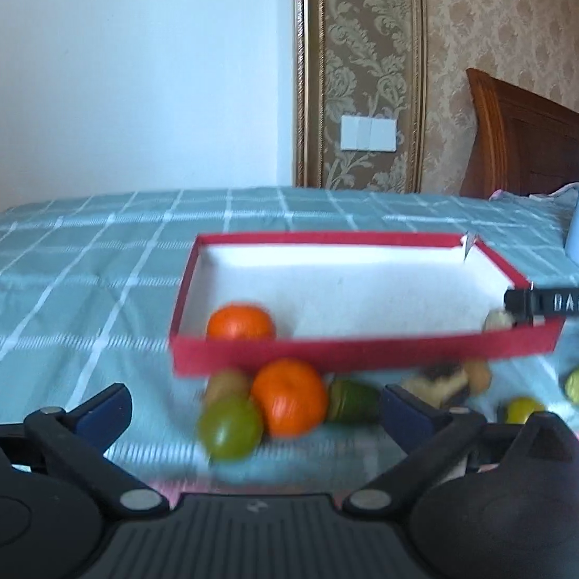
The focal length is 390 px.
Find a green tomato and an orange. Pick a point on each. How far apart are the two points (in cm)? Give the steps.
Green tomato: at (230, 428), depth ≈ 18.0 cm
Orange: at (291, 395), depth ≈ 20.0 cm
Offset in the image plane ≈ 3.3 cm
Depth offset = 20.0 − 18.0 = 2.0 cm
Total distance = √(offset in the image plane² + depth offset²) = √(3.3² + 2.0²) = 3.9 cm
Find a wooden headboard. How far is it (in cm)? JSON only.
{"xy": [530, 146], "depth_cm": 107.3}
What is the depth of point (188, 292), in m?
0.318
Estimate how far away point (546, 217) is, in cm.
66.1
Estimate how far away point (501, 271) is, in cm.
35.5
